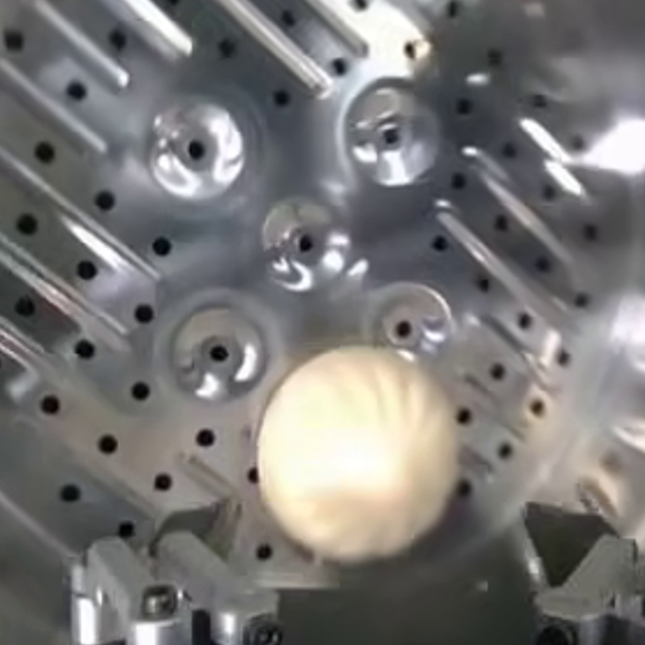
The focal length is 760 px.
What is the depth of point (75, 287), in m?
0.27
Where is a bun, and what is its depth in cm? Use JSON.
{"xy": [347, 454], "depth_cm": 26.4}
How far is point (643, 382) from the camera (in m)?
0.32
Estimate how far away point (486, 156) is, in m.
0.30
